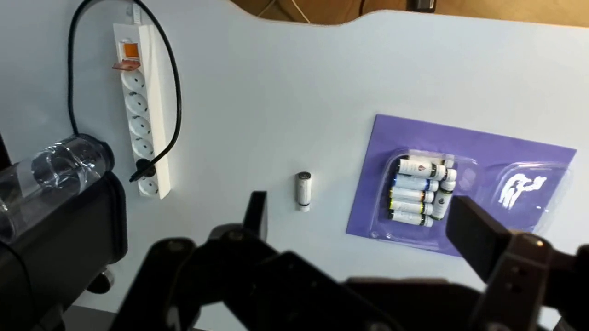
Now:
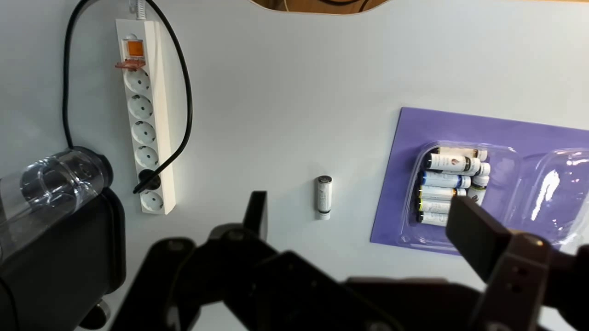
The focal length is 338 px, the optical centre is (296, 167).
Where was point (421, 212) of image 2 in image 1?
[392, 210]
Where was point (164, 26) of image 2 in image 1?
[157, 30]
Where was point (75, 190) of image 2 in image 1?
[79, 174]
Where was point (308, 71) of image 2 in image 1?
[290, 77]
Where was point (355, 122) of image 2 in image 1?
[332, 126]
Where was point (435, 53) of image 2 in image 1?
[408, 66]
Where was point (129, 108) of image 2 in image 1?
[126, 103]
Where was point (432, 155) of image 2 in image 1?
[402, 161]
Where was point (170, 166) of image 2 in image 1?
[164, 157]
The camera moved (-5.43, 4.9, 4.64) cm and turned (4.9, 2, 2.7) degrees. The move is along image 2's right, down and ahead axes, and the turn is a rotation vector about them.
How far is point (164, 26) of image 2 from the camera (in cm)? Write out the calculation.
Same point in image 1: (157, 30)
Lens distortion: small
Corrected for the turn = (157, 30) rotated by (-4.9, -2, -2.7) degrees = (142, 68)
Disparity in y = 68 - 26 = 42 px
Pixels from centre = 68 - 167 = -99 px
Depth = (focal length * move down - pixels from centre * move ahead) / disparity = (338 * 4.9 - (-99) * 4.64) / 42 = (1656.2 - (-459.36)) / 42 = 2115.56 / 42 = 50.4 cm
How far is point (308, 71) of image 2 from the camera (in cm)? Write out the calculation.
Same point in image 1: (290, 77)
Lens distortion: small
Corrected for the turn = (290, 77) rotated by (-4.9, -2, -2.7) degrees = (275, 108)
Disparity in y = 108 - 71 = 37 px
Pixels from centre = 108 - 167 = -59 px
Depth = (focal length * move down - pixels from centre * move ahead) / disparity = (338 * 4.9 - (-59) * 4.64) / 37 = (1656.2 - (-273.76)) / 37 = 1929.96 / 37 = 52.2 cm
